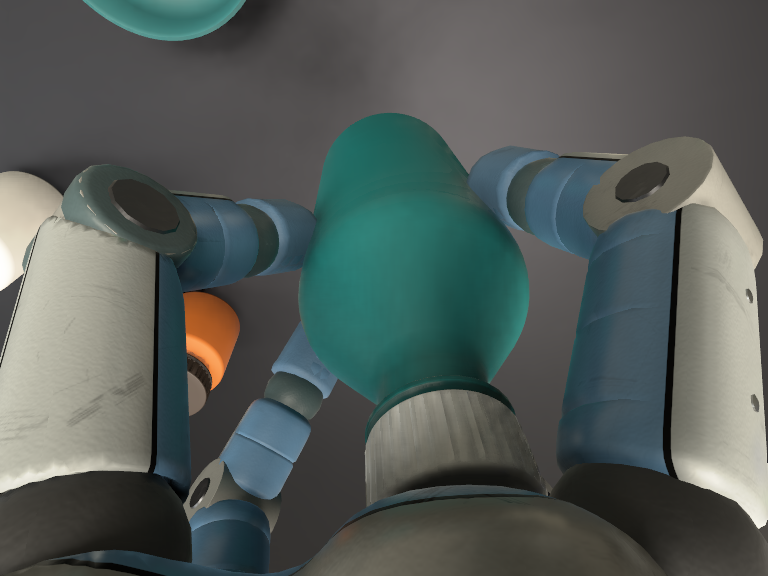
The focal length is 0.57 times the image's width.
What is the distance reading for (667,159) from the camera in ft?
0.244

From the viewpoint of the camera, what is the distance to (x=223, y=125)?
1.167 feet

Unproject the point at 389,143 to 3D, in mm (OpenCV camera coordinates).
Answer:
(2, -50, 157)

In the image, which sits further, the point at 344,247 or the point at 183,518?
the point at 344,247

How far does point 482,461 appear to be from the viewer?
0.066m

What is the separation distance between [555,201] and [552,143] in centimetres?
31.4

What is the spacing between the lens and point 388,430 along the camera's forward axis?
78 millimetres

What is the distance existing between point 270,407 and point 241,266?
53 mm

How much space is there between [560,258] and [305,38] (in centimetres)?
29.2

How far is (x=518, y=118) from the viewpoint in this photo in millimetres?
361

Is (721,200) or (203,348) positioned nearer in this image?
(721,200)

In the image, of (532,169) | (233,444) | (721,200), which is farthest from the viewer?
(233,444)

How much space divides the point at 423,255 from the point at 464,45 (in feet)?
0.953

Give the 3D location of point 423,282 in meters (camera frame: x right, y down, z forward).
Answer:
(0.009, -0.001, 0.100)

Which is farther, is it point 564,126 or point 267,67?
point 564,126

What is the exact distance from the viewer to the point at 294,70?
0.337 metres

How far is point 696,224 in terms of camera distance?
6.4 cm

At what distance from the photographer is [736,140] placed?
0.377 metres

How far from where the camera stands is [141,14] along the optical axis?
0.286 metres

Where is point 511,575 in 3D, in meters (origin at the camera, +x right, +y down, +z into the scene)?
(0.008, 0.018, 0.029)

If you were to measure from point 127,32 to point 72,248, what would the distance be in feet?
1.105

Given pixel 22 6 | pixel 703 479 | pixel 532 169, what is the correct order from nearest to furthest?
pixel 703 479 < pixel 532 169 < pixel 22 6

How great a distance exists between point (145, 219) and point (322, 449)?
53.7 cm
